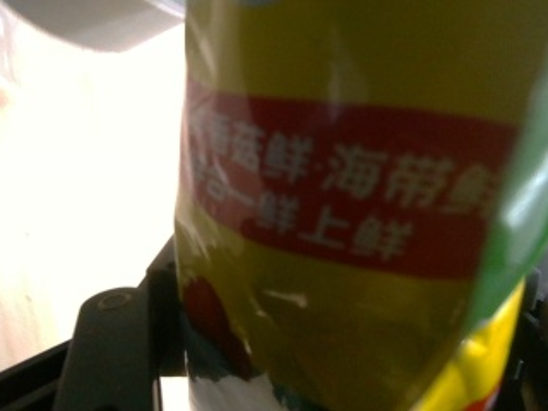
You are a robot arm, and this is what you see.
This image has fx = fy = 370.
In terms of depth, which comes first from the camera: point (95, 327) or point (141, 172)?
Point (95, 327).

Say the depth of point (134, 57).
I'd estimate 279 millimeters.

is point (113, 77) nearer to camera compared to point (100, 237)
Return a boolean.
False

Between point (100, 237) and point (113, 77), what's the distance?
The distance is about 112 millimeters.

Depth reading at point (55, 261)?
Around 182 millimeters.

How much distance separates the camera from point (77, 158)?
Looks like 209 millimeters.

